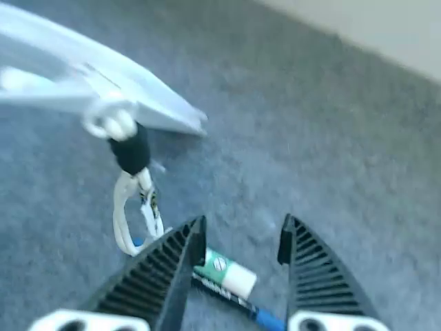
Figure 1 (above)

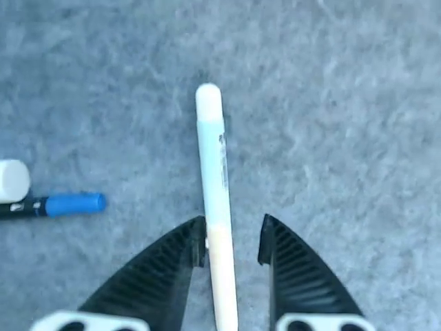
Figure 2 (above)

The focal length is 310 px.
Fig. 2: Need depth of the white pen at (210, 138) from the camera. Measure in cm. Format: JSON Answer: {"value_cm": 13.6}
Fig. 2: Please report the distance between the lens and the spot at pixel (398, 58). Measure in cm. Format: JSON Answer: {"value_cm": 13.5}
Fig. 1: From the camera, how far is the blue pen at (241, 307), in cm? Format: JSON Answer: {"value_cm": 23.0}
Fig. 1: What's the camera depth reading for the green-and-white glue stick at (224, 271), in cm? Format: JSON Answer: {"value_cm": 23.7}
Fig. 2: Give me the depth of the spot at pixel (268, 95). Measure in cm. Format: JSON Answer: {"value_cm": 14.1}
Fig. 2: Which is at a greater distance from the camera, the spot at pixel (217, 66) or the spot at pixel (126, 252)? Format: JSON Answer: {"value": "spot at pixel (126, 252)"}
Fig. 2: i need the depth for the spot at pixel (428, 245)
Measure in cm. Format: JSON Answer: {"value_cm": 15.9}
